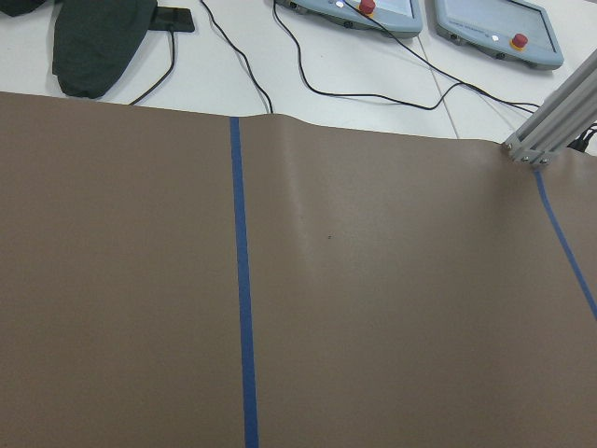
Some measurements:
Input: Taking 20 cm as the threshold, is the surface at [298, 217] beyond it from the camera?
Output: yes
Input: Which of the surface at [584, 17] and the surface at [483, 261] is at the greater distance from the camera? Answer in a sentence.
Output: Looking at the surface at [584, 17] and the surface at [483, 261], the one further back is the surface at [584, 17].
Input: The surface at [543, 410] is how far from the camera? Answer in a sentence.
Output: The surface at [543, 410] has a depth from the camera of 40.5 cm.
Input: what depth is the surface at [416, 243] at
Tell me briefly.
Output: The surface at [416, 243] sits 46.4 cm from the camera.
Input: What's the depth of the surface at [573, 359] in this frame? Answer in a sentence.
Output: Seen from the camera, the surface at [573, 359] lies at a depth of 44.4 cm.
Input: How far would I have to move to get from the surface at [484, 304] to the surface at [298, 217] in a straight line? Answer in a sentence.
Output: A string stretched from the surface at [484, 304] to the surface at [298, 217] would measure 21.2 cm.
